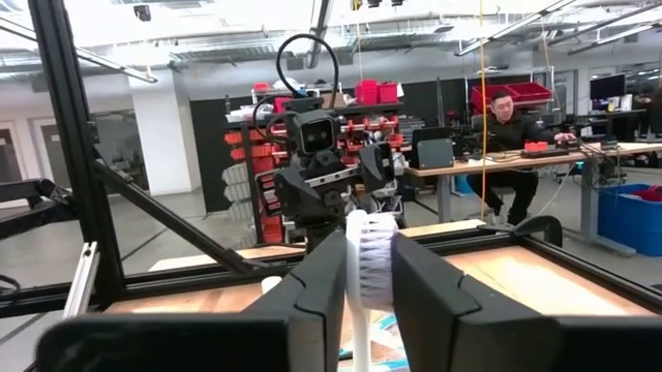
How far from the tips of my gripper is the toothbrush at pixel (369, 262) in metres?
Roughly 0.014 m.
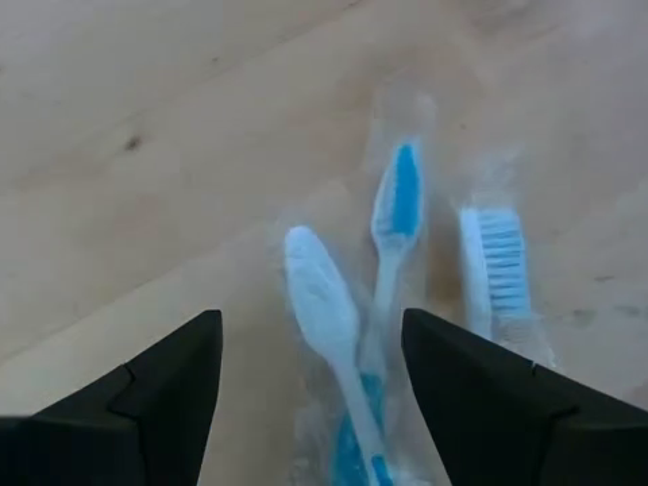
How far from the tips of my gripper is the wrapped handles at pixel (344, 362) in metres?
Roughly 0.015 m.
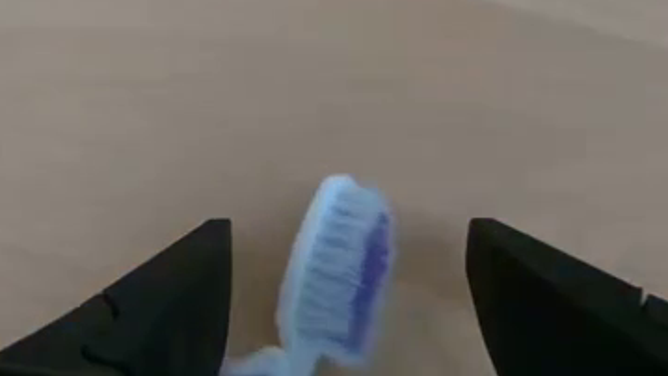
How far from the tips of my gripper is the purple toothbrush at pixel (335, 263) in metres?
Roughly 0.007 m.
